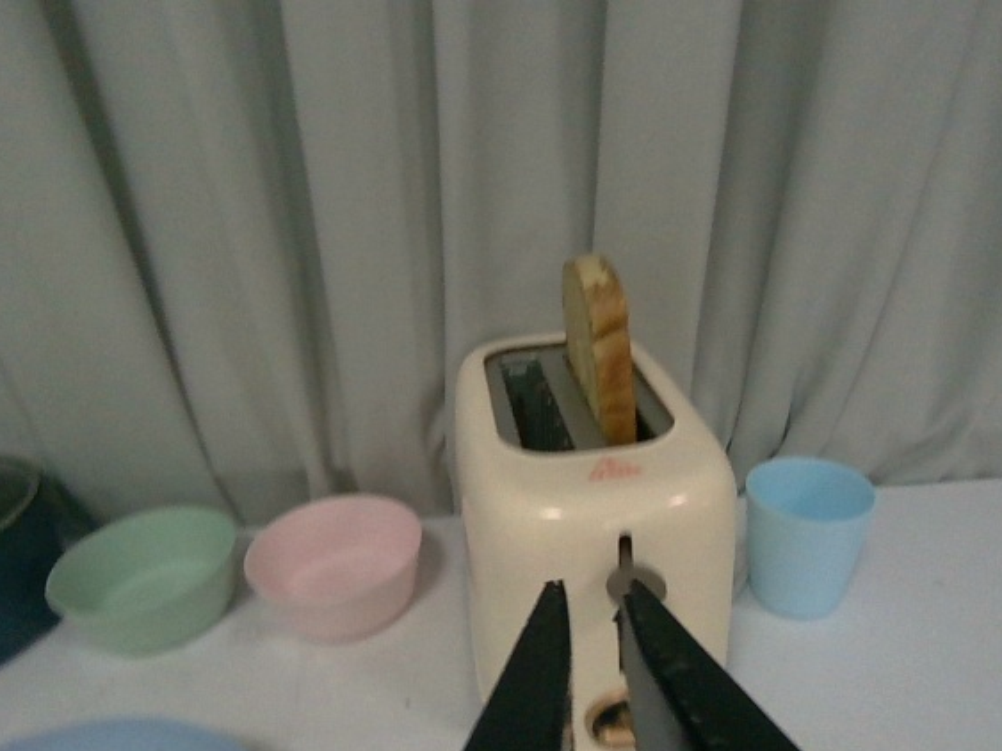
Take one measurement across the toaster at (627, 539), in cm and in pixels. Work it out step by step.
Real size ≈ 12.4 cm
Endpoints: (468, 557), (735, 527)
Size in pixels = √((735 − 468)² + (557 − 527)²) = 269 px
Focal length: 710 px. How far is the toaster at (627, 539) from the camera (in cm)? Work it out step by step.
Distance = focal length × real size ÷ size in pixels = 710 × 12.4 ÷ 269 = 32.7 cm
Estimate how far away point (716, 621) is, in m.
0.342
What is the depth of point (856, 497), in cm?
44.7
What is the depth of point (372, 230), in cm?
44.1
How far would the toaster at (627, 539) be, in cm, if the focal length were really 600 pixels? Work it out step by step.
Distance = focal length × real size ÷ size in pixels = 600 × 12.4 ÷ 269 = 27.7 cm
